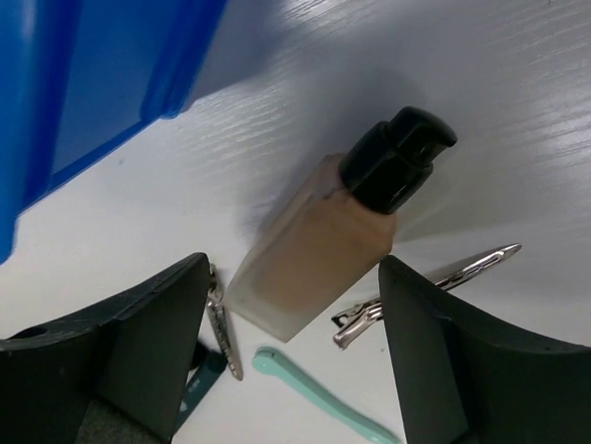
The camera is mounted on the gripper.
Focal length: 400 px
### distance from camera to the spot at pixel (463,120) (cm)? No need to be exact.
About 12 centimeters.

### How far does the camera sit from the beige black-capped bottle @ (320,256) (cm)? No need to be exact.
About 13 centimeters.

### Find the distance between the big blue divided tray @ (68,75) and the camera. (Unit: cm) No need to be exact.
About 7 centimeters.

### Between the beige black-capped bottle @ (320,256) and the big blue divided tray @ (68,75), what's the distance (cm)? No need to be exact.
About 8 centimeters.

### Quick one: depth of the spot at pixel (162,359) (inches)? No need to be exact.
About 4 inches.

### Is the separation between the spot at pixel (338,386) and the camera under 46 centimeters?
Yep.

